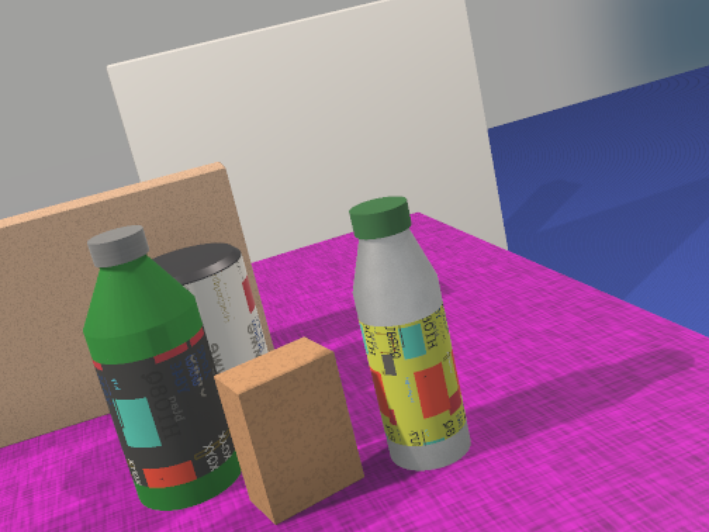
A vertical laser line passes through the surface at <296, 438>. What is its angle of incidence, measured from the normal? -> 90 deg
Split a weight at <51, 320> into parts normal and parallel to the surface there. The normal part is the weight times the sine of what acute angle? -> 0 deg
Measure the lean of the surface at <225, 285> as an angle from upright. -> 0 deg
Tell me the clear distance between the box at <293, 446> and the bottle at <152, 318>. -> 2.3 cm
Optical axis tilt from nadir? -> 72 deg
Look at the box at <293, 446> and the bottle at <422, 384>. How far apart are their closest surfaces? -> 1.9 cm
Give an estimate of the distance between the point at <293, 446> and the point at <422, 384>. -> 7.3 cm
